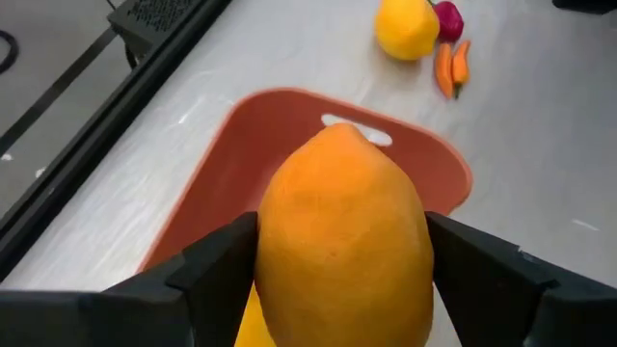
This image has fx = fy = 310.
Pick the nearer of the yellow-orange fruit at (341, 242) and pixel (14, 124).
the yellow-orange fruit at (341, 242)

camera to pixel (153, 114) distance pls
282 millimeters

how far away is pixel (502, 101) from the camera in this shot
272 millimeters

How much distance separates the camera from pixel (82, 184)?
257 millimeters

